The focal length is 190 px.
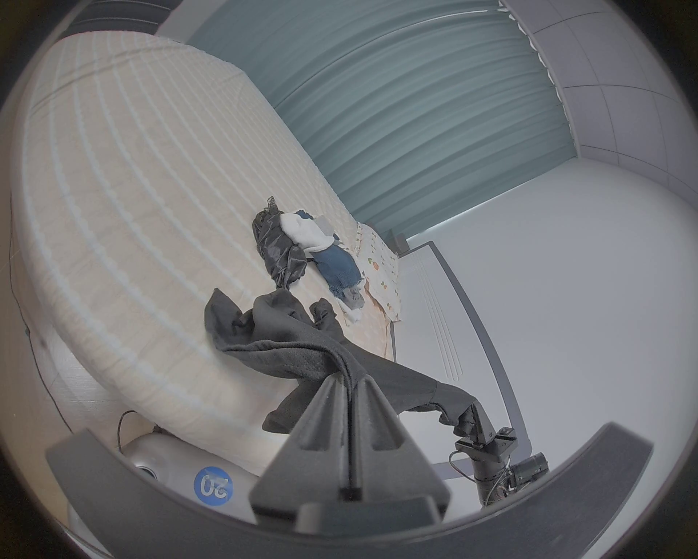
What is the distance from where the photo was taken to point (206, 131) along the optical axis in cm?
40.2

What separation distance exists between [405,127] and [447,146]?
39.3 centimetres

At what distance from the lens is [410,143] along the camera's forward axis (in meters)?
1.318

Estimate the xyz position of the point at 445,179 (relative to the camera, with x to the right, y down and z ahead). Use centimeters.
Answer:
(87.0, -88.9, 145.4)

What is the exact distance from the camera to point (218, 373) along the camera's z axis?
25.2 centimetres

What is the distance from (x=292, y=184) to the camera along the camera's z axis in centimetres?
77.3

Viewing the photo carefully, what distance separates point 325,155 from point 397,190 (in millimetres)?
707

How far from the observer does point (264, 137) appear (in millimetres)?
717

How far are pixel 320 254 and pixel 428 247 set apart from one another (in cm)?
112.8

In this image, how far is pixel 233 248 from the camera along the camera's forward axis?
0.384 m

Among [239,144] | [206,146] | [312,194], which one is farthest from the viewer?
[312,194]

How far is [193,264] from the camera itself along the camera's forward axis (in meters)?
0.287

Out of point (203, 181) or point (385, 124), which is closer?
point (203, 181)

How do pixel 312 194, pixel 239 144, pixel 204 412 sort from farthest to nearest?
pixel 312 194 → pixel 239 144 → pixel 204 412

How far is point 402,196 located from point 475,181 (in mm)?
713

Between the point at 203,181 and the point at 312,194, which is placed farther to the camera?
the point at 312,194

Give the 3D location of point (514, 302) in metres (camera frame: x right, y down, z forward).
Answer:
(0.750, 0.104, 0.679)

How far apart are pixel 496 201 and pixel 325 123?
1644 millimetres

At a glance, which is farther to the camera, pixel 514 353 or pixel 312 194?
pixel 312 194

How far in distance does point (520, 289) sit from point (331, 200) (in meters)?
1.172

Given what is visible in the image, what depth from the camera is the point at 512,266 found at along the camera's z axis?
821 millimetres

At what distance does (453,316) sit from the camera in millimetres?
833

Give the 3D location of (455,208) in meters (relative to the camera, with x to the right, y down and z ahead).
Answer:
(1.019, -0.673, 1.585)
